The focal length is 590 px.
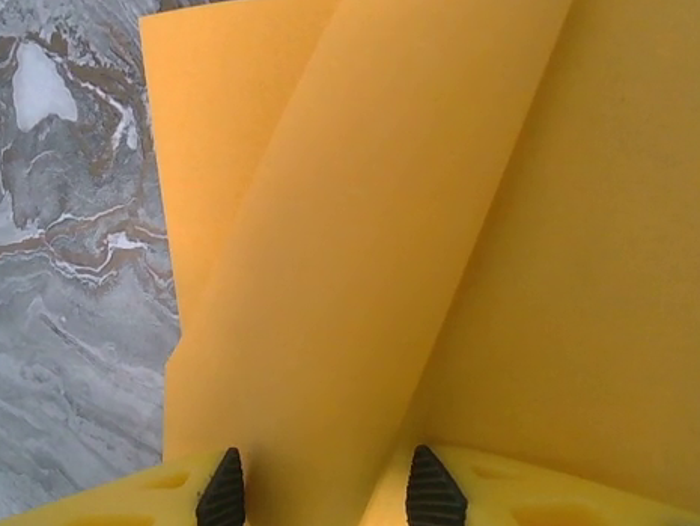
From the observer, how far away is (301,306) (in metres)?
0.089

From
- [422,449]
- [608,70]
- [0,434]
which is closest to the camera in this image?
[608,70]

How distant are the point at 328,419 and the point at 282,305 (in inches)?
0.76

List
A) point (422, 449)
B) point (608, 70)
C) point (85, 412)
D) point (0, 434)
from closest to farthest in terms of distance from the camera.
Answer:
point (608, 70) → point (422, 449) → point (85, 412) → point (0, 434)

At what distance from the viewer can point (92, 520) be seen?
2.76 inches

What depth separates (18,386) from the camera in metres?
0.153

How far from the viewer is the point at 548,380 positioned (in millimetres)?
79

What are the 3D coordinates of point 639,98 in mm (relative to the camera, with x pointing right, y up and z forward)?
(33, 19, 67)

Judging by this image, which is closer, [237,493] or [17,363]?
[237,493]

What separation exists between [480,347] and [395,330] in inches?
0.47

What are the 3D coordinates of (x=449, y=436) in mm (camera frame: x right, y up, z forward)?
(15, -26, 88)

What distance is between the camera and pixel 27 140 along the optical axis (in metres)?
0.125

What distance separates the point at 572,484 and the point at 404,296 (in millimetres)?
32

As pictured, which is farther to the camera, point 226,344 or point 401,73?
point 226,344

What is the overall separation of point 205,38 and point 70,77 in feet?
0.127

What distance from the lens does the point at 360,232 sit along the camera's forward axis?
0.271 feet

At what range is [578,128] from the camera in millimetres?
70

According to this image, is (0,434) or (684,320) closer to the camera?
(684,320)

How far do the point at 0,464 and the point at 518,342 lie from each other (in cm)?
16.2

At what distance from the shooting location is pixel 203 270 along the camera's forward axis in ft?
0.339

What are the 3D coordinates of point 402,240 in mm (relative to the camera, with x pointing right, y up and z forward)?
(7, 3, 81)

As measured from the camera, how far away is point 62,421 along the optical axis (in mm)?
146

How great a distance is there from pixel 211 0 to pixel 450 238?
54 mm
